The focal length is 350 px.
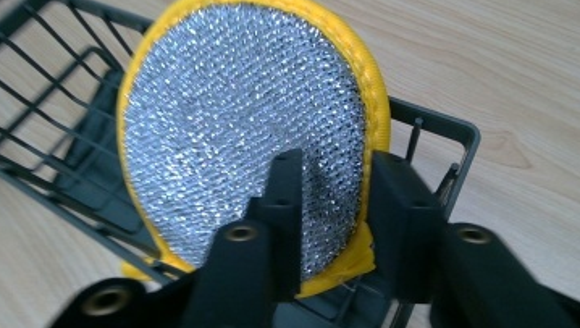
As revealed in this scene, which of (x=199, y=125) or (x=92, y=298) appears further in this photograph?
(x=199, y=125)

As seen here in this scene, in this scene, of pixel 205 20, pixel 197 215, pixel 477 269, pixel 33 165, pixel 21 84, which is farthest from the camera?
pixel 21 84

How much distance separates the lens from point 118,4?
1.138 ft

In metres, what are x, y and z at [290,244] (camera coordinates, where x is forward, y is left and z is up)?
(0.075, 0.000, -0.017)

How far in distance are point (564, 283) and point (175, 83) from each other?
8.28 inches

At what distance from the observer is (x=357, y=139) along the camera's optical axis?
9.7 centimetres

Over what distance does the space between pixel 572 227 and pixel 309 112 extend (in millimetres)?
183

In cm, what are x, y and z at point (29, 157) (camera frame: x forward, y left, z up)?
(27.5, 19.7, 0.5)

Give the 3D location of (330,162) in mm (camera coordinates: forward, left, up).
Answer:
(101, -12, 0)

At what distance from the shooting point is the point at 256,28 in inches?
3.98

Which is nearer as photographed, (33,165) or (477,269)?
(477,269)

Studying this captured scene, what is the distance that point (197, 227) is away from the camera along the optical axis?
12.8 centimetres

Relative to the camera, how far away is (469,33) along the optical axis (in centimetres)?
26.3

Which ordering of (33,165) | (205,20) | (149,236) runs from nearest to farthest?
(205,20) → (149,236) → (33,165)

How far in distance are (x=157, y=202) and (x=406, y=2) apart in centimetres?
26.0

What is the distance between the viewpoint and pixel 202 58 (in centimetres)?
11.1

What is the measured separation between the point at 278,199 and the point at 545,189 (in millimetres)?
197

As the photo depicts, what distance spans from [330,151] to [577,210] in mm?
180

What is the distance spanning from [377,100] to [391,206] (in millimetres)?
31

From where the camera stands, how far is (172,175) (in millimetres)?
129

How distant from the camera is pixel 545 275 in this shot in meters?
0.178

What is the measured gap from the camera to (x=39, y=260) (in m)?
0.234

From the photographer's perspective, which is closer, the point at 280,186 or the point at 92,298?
the point at 92,298
